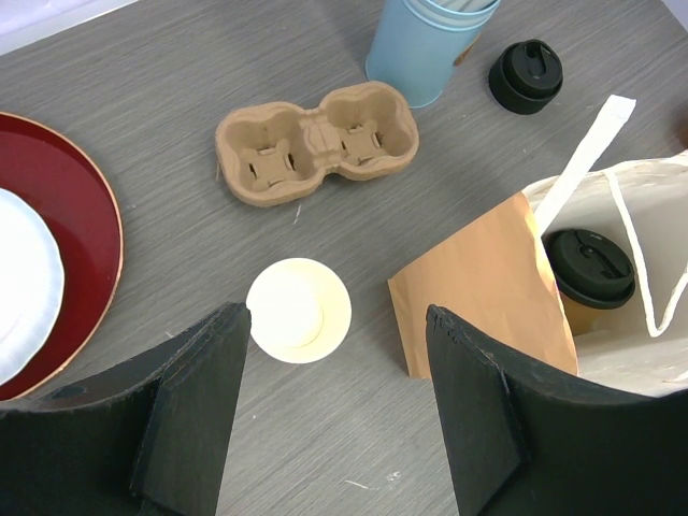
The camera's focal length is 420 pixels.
**Question:** What distance is the point at 603,80 from the camera at?
**Answer:** Maybe 59.8 cm.

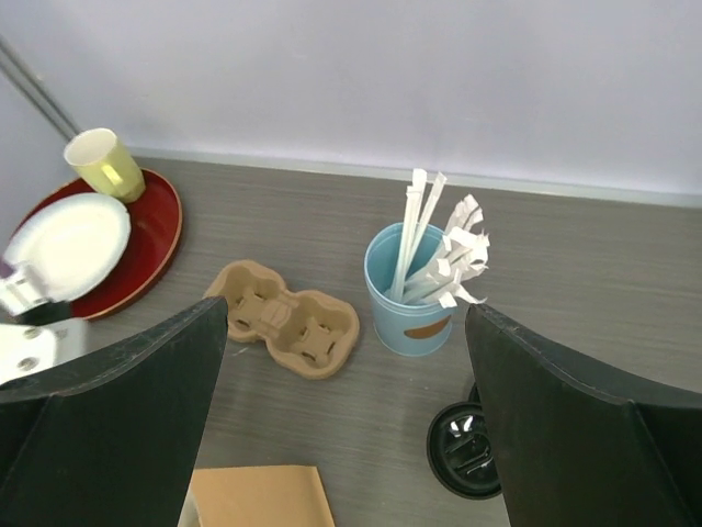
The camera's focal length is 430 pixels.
**Question:** What distance is the point at 519,376 from the camera at?
**Answer:** Maybe 10.4 cm.

